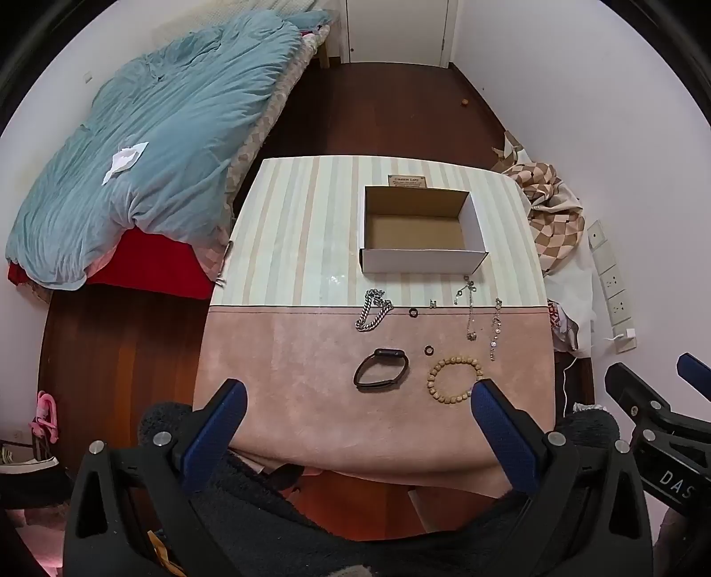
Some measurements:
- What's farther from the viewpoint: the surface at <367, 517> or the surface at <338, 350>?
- the surface at <367, 517>
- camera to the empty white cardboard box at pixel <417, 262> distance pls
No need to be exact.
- 38 centimeters
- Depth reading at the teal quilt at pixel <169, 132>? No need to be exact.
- 38 centimeters
